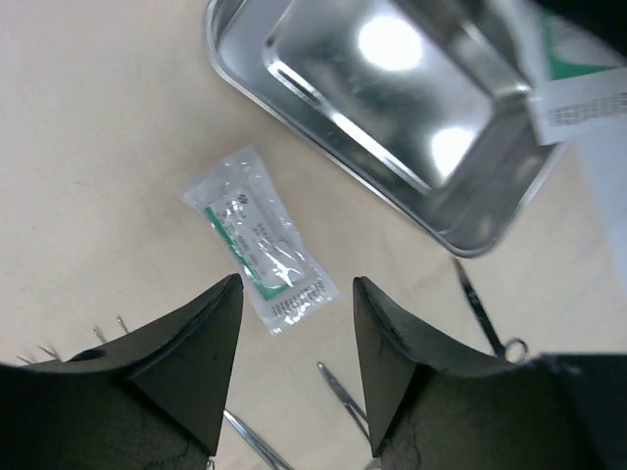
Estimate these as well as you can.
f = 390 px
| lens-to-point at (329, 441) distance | 13 inches. |
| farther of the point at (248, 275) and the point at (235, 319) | The point at (248, 275). |
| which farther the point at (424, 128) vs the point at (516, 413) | The point at (424, 128). |
